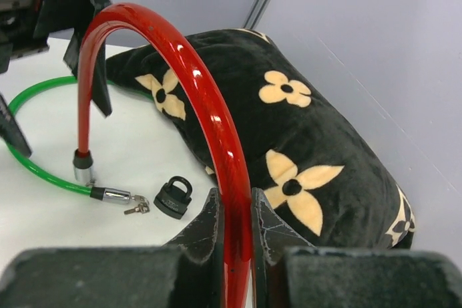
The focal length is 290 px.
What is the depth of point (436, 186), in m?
0.561
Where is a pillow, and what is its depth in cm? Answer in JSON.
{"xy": [334, 193], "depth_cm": 46.4}
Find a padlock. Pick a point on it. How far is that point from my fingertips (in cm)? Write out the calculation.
Where the fingertips would meet: pixel (240, 193), depth ≈ 15.0 cm
Padlock: pixel (173, 200), depth ≈ 46.9 cm
Forward = object depth - fingertip depth = 46.9 - 15.0 = 31.9 cm
Right of the fingertips ≈ -11.3 cm
Down from the fingertips ≈ 4.6 cm
Total distance = √(forward² + right² + down²) = √(31.9² + (-11.3)² + 4.6²) = 34.2 cm
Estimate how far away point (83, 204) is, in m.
0.443
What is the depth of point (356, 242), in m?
0.449
